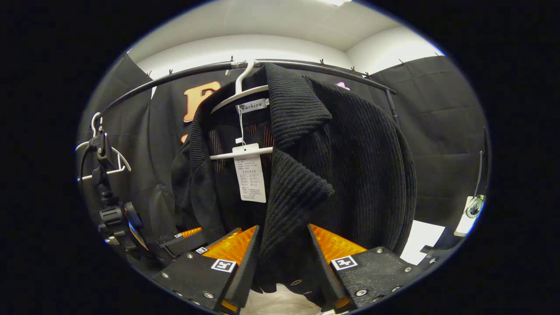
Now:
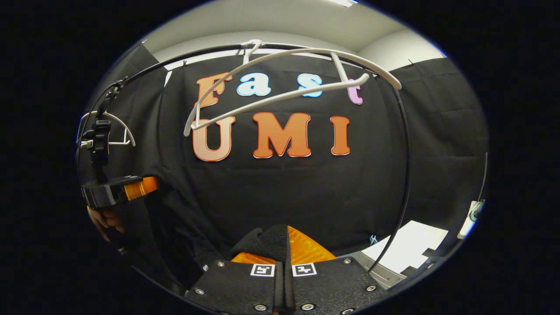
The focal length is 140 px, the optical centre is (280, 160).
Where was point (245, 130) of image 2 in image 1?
hidden
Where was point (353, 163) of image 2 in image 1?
hidden
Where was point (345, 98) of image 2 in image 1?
hidden
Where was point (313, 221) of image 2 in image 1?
hidden
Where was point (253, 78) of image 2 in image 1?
hidden
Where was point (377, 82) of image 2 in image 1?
[367, 86]
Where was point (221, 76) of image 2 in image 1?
[209, 86]
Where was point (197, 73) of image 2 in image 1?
[184, 84]
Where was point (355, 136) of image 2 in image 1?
hidden
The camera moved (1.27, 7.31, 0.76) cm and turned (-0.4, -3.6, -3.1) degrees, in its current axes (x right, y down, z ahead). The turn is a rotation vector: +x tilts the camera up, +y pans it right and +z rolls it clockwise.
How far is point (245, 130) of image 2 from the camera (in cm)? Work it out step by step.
Match in image 1: hidden, so can't triangulate
Depth ~ 82.9 cm
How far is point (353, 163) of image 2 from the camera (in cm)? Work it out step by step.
Match in image 1: hidden, so can't triangulate
Depth ~ 91.7 cm
